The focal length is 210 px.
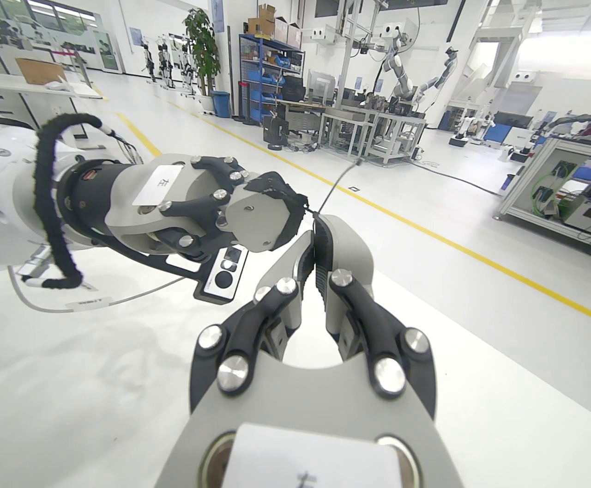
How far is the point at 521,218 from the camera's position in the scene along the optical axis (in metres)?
2.515

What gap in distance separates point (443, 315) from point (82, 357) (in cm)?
51.2

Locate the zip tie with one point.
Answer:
(334, 187)

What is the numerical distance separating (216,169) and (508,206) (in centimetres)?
321.3

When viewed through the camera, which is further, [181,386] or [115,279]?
[115,279]

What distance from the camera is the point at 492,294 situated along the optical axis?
1433mm

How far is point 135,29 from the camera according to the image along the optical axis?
485.6cm

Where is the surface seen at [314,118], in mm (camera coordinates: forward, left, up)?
(3989, -25, 2135)

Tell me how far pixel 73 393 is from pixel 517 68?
723.5 centimetres

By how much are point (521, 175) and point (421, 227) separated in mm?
1372

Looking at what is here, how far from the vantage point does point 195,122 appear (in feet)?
13.256

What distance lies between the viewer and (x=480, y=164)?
4.444 metres

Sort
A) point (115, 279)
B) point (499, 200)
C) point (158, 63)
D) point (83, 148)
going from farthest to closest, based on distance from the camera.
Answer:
point (158, 63) > point (499, 200) > point (83, 148) > point (115, 279)

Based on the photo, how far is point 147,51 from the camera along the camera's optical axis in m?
5.051

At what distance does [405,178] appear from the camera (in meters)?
3.248

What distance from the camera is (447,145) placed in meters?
5.310

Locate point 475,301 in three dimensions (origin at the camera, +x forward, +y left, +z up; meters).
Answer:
(1.352, -1.069, -0.485)

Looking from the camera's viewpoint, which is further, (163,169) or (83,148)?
(83,148)
